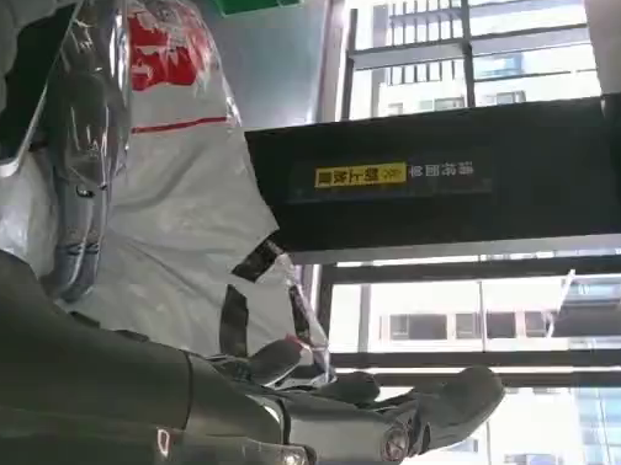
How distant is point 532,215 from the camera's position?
454 mm

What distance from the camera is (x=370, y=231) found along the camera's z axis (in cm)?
50.3

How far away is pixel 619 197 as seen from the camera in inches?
17.06

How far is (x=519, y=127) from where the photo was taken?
0.482 metres

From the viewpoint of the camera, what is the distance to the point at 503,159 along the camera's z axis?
47.8 cm

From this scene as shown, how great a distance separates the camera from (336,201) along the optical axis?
1.725ft

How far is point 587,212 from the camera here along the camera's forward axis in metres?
0.439

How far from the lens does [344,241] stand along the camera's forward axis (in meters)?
0.510
